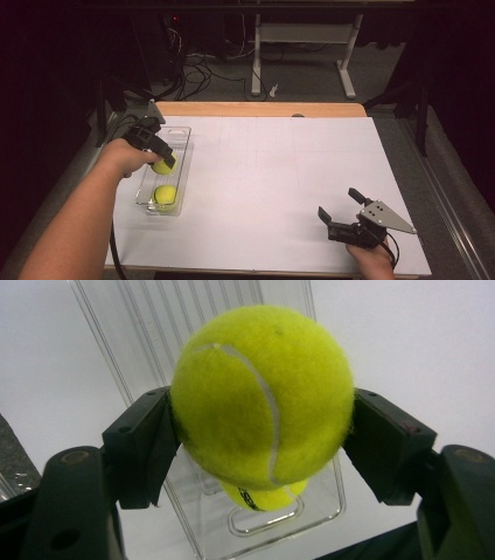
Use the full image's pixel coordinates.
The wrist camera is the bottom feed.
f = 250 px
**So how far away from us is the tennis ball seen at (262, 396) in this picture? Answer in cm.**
7.9 cm.

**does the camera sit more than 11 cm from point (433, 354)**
Yep.

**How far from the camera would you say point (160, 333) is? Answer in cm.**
17.5 cm.

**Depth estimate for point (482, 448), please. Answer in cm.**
27.8 cm.

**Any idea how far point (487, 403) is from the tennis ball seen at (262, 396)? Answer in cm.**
30.2 cm.

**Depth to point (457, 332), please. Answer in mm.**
224 mm.

